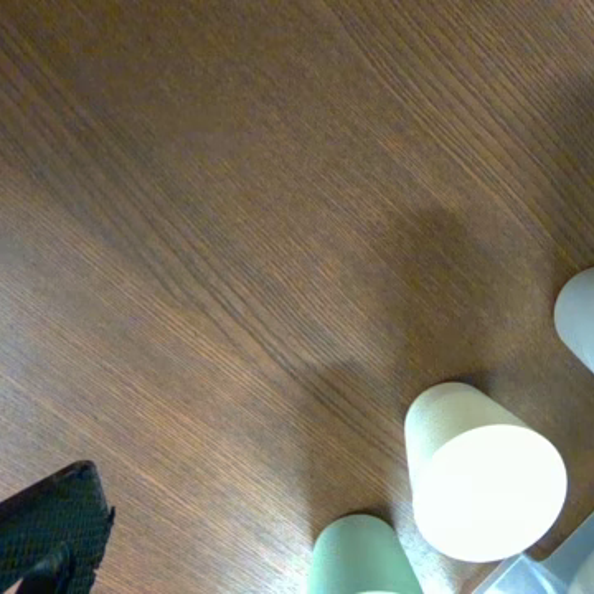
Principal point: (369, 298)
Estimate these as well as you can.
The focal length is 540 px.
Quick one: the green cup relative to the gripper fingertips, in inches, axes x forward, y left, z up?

(7.9, 0.1, -4.5)

